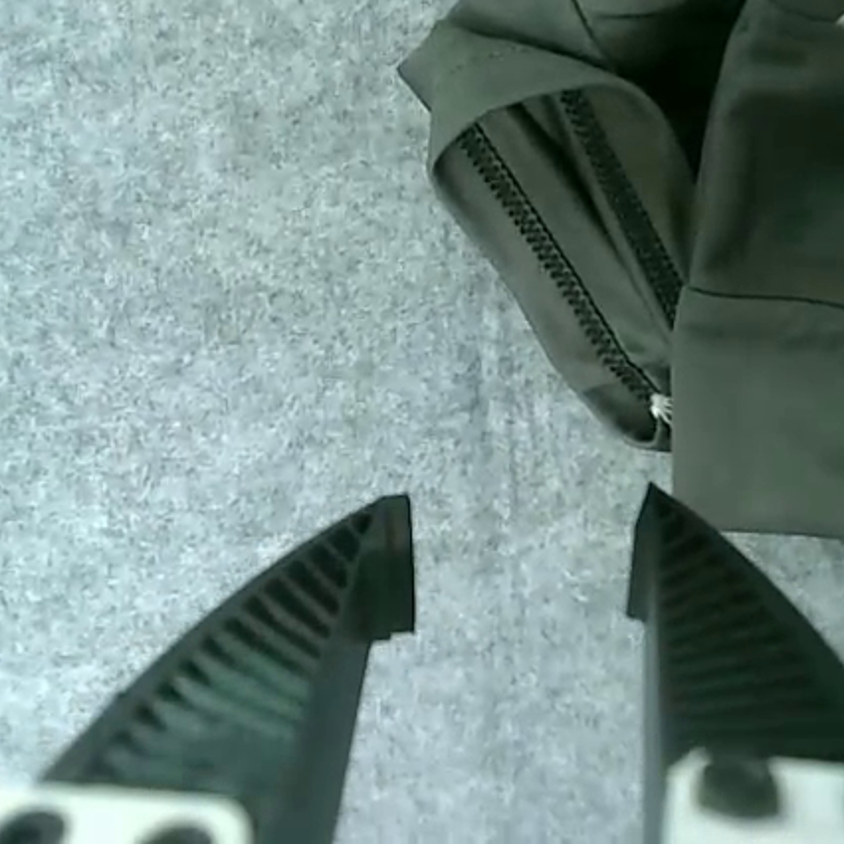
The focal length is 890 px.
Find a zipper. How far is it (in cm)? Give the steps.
Pixel: (478, 149)
Opposite edges: (464, 133), (664, 423)
Span in pixels = √((664 − 464)² + (423 − 133)²) = 352 px
True span ≈ 8.0 cm
Distance from the camera = focal length × true span ÷ span in pixels = 890 × 8.0 ÷ 352 = 20.2 cm
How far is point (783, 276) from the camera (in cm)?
19.0
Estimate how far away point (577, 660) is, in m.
0.228
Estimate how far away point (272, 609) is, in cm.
10.6
